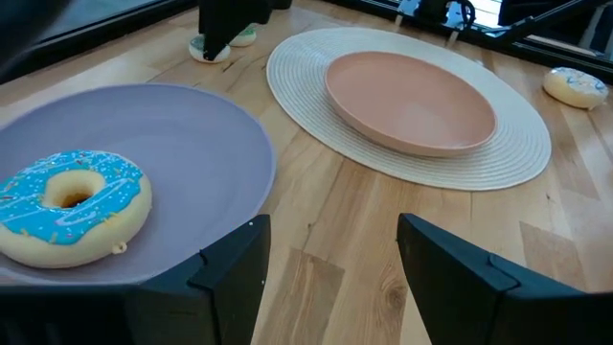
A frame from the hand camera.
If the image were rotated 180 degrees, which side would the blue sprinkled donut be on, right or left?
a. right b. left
a. right
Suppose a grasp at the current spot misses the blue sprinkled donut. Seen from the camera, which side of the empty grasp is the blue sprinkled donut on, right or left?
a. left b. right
a. left
